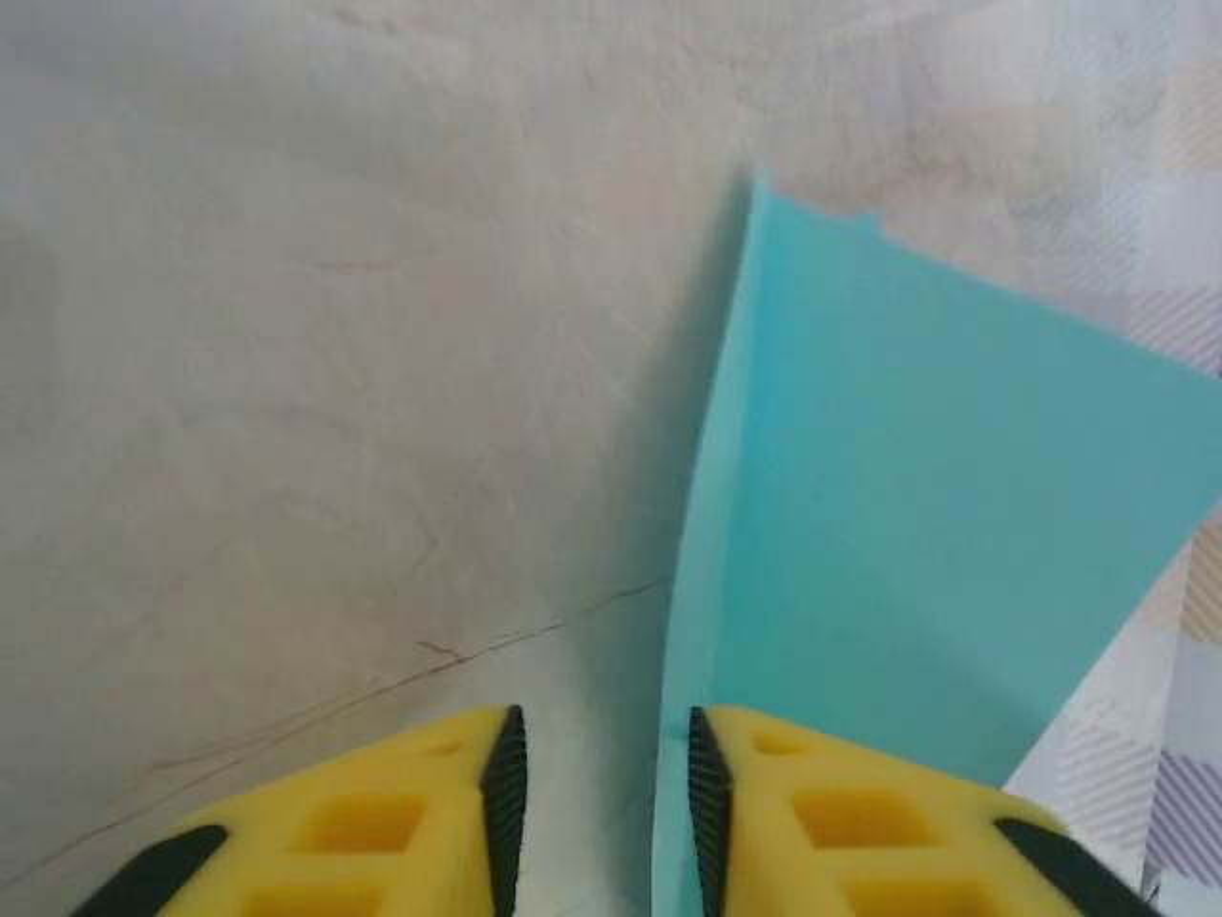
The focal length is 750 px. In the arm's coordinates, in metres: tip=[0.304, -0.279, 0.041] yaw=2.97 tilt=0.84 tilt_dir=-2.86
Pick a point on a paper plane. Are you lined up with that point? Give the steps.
Paper plane: at (917, 553)
Spot straight below the gripper: (496, 692)
Error right in the picture ≈ 0.072 m
Error up in the picture ≈ 0.013 m
Picture right, in the arm's axes = (cos(yaw), sin(yaw)) = (cos(2.97), sin(2.97)) = (-0.985, 0.171)
Picture up, in the arm's axes = (-sin(yaw), cos(yaw)) = (-0.171, -0.985)
Move = error right * picture right + error up * picture up = 0.072 * (-0.985, 0.171) + 0.013 * (-0.171, -0.985) = (-0.073, 0.000) m
Goal = tip + move = (0.304, -0.279) + (-0.073, 0.000) = (0.231, -0.279) m
Length of the move = sqrt((-0.073)^2 + 0.000^2) = 0.073 m
Lined up (within 0.02 m)? 0.073 >= 0.02, so no
